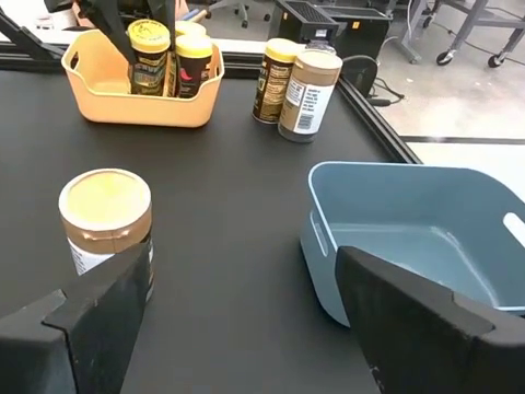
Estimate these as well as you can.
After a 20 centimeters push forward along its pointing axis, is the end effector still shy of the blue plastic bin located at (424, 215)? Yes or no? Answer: Yes
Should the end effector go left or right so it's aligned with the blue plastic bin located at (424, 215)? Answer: Right
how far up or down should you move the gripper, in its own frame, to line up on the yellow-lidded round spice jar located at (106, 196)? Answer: Down: 2.4 centimeters
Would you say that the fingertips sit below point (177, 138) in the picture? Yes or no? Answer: Yes
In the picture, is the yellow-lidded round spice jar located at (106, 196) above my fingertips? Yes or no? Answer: Yes
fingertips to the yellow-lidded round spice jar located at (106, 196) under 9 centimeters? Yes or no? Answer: No
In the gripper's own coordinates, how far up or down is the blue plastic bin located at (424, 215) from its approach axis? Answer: Down: 9.8 centimeters
